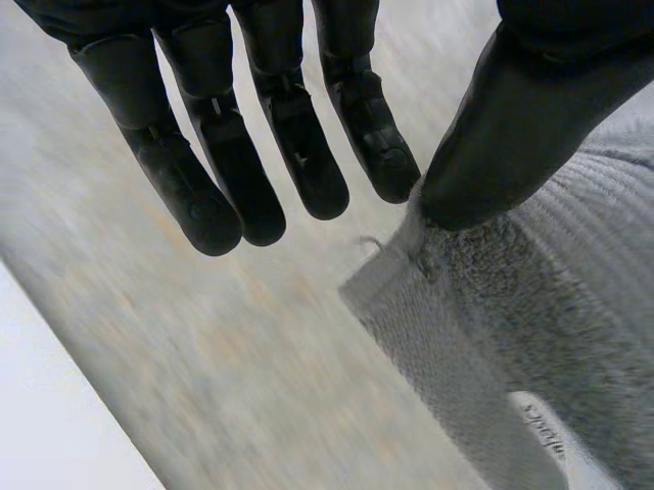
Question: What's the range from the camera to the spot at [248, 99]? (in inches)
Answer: 26

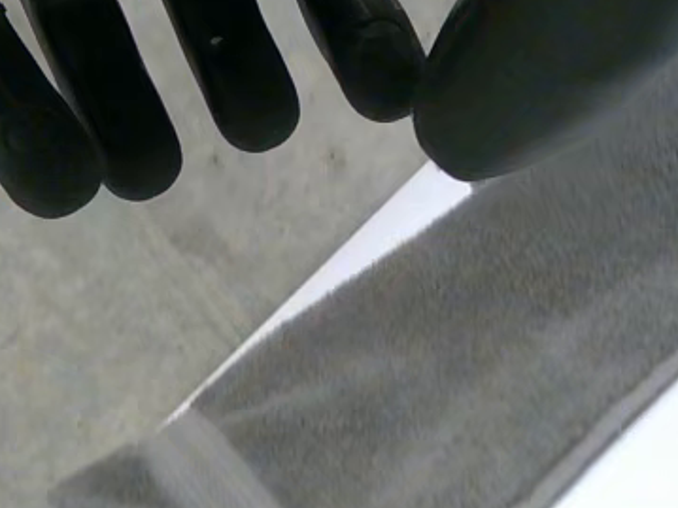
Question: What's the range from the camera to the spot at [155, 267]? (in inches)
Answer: 26

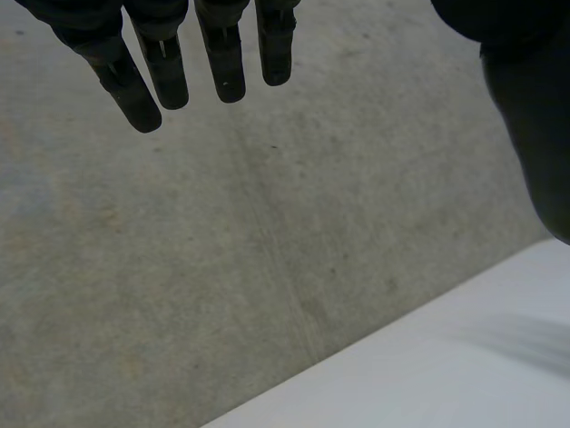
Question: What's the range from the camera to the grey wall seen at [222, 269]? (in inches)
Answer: 26

